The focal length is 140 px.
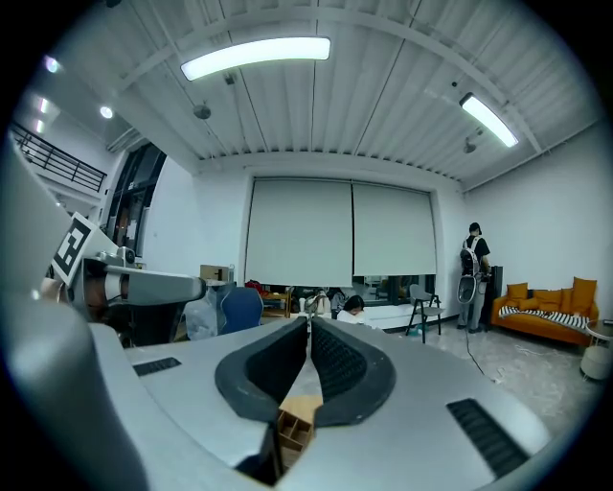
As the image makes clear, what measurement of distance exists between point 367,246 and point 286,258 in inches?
51.66

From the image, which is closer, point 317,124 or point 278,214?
point 317,124

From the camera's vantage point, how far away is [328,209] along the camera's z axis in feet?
7.64

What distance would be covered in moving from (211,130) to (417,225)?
376.4 cm

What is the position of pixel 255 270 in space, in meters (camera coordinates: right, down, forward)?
(-0.861, 0.396, 2.213)

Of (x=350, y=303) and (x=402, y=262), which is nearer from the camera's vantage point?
(x=350, y=303)

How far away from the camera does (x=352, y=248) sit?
7.427 ft

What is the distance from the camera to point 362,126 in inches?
60.33

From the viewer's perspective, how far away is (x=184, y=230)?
2.09m

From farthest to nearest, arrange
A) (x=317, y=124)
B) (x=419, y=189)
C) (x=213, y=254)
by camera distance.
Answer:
(x=419, y=189) → (x=213, y=254) → (x=317, y=124)

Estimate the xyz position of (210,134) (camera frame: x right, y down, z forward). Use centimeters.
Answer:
(-148.6, -167.9, 159.3)

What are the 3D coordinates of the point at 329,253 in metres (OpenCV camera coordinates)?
(0.315, 0.117, 2.246)

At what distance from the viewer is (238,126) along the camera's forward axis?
60.79 inches

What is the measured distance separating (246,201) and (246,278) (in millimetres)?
1252

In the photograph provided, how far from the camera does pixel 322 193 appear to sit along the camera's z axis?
7.747 feet

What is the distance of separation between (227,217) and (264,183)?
0.87m

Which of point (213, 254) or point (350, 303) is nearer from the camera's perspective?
point (350, 303)

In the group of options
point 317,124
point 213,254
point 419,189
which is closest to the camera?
point 317,124

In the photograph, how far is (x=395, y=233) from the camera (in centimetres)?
228.9

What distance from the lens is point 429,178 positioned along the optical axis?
2.16 metres

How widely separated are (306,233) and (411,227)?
1.91 meters

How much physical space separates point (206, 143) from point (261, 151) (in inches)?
37.27

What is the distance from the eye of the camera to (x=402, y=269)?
2214 millimetres
